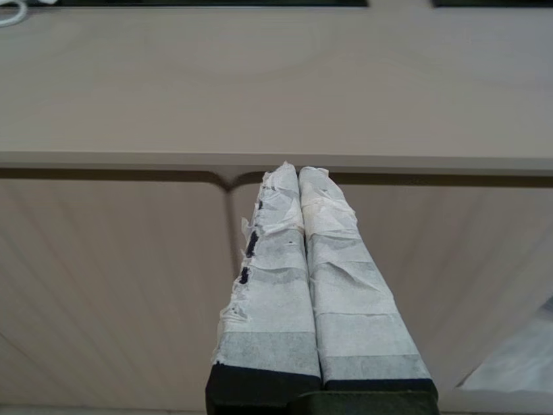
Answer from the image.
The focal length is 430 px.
### Out of the spot at x=490, y=343 and the spot at x=193, y=233, which one is the farther away?
The spot at x=490, y=343 is more distant.

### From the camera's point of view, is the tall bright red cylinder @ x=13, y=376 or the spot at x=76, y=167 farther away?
The camera can't see the tall bright red cylinder from here.

### From the spot at x=41, y=91, how far is the spot at x=479, y=307?
The distance is about 58.1 centimeters.

### Tell me how far into the scene the beige cupboard doors @ x=38, y=280 sits, measured from the camera.
The depth is 54.0 centimeters.

